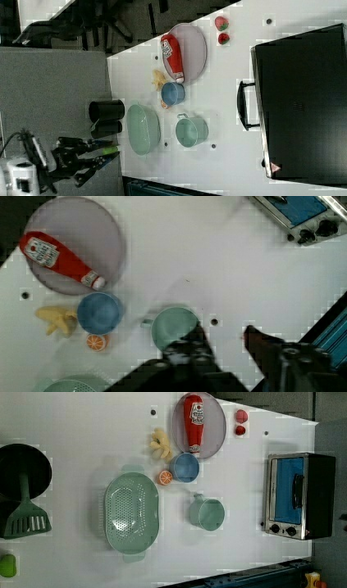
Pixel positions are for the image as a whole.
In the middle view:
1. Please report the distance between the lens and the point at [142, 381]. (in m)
0.093 m
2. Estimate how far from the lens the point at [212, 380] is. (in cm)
8.4 cm
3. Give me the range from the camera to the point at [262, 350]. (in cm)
14.3 cm
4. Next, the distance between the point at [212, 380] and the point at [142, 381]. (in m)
0.026 m
